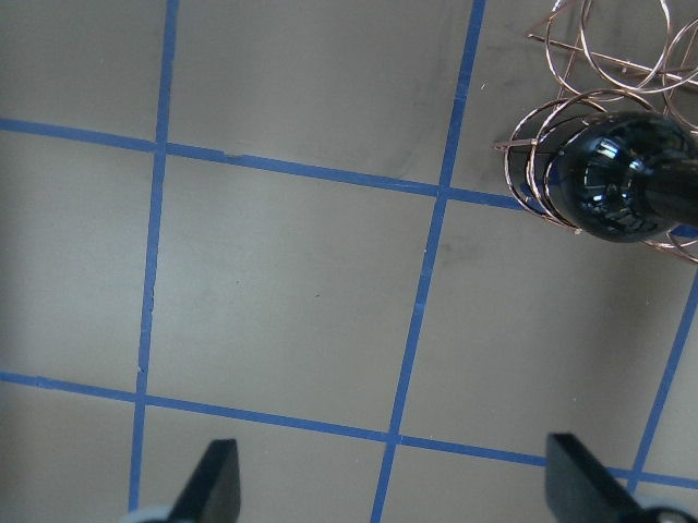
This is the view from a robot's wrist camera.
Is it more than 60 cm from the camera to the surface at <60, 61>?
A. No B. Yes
A.
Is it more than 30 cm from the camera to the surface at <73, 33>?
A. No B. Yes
B.
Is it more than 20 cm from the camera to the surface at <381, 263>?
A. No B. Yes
B.
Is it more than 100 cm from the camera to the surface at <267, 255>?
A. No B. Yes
A.
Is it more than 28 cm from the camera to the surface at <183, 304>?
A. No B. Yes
B.
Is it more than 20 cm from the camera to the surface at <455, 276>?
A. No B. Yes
B.
